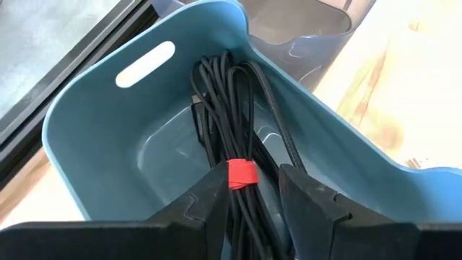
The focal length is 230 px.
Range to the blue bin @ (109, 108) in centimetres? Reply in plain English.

The depth at the blue bin @ (109, 108) is 16.8 centimetres.

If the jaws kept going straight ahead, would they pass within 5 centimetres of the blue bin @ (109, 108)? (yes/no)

no

